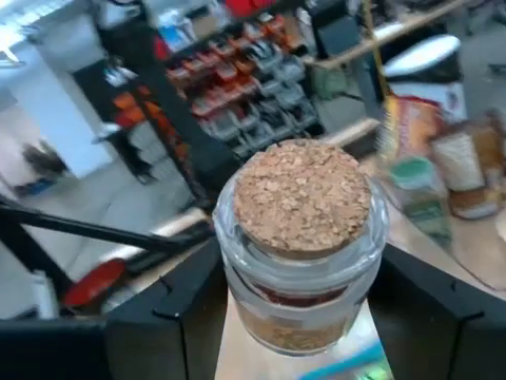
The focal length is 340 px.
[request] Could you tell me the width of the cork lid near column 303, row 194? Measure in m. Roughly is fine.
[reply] 0.03
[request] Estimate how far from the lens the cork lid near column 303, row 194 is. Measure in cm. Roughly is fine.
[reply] 7
